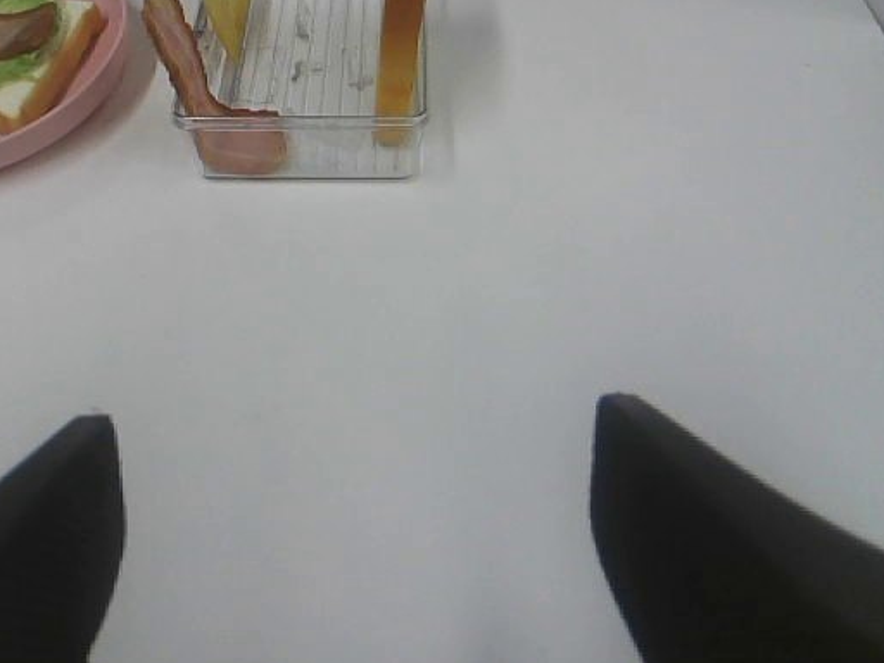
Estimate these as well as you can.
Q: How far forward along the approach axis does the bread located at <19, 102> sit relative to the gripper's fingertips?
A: 15.1 inches.
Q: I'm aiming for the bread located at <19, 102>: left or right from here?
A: Left.
